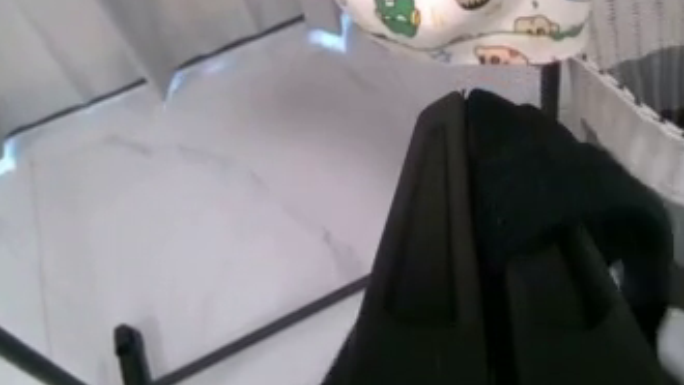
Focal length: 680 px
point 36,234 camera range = 135.1 cm
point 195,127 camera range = 143.2 cm
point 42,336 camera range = 122.7 cm
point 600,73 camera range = 77.3 cm
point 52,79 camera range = 146.0 cm
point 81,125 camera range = 148.5 cm
